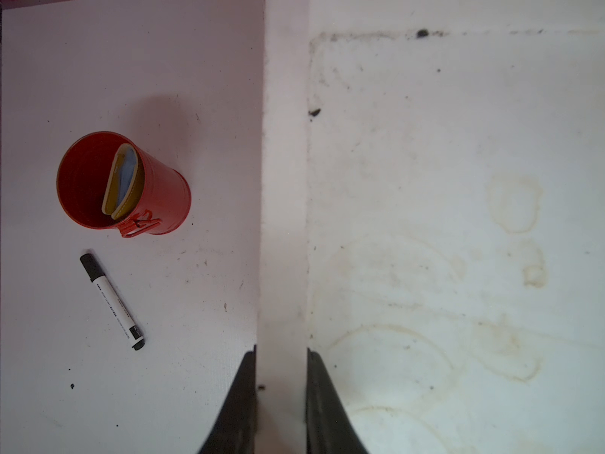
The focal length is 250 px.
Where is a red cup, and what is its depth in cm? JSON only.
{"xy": [160, 212], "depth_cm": 29.3}
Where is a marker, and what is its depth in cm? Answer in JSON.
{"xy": [96, 275], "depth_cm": 35.8}
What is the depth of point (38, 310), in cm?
36.9
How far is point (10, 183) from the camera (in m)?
0.389
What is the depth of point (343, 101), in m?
0.108
